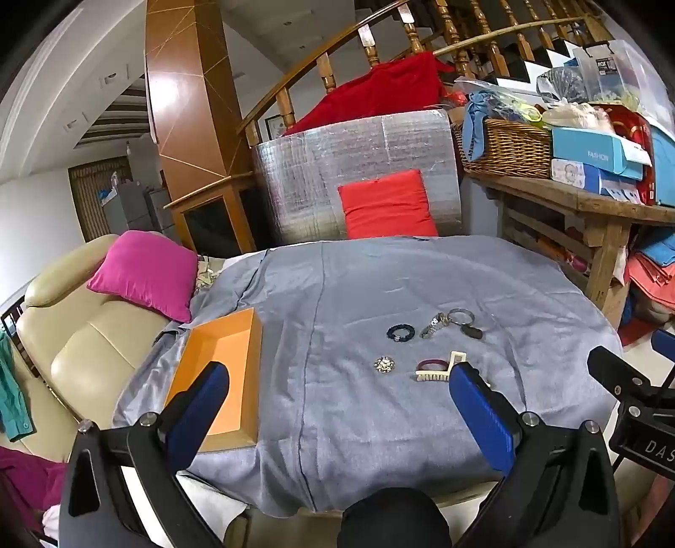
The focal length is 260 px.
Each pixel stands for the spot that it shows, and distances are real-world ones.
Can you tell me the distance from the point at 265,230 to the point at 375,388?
113.1cm

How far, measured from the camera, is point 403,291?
2.240 feet

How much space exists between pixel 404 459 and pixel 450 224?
119.2cm

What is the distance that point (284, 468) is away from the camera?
34.1cm

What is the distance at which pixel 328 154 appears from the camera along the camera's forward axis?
3.762ft

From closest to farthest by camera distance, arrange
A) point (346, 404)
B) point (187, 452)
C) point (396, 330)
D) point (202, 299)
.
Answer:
1. point (187, 452)
2. point (346, 404)
3. point (396, 330)
4. point (202, 299)

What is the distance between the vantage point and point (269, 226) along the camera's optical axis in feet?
4.487

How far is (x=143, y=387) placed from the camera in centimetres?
53.8

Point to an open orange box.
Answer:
(241, 372)

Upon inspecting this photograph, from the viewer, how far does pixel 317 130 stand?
107.8 centimetres

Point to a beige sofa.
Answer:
(85,337)

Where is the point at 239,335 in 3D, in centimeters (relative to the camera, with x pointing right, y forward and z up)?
(-26.4, 66.3, -12.5)

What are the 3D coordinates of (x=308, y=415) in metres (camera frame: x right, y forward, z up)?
(-0.049, 0.406, -0.217)

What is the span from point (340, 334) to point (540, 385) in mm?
437

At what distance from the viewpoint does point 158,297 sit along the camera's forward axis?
68.7cm

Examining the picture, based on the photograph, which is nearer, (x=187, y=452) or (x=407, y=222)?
(x=187, y=452)

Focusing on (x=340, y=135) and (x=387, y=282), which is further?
(x=340, y=135)

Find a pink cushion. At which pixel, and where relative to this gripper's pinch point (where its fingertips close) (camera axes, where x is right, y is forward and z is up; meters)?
[148, 274], offset (-0.617, 0.555, 0.082)

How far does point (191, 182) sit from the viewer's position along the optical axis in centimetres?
105.8

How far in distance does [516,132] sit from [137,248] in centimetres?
138.3
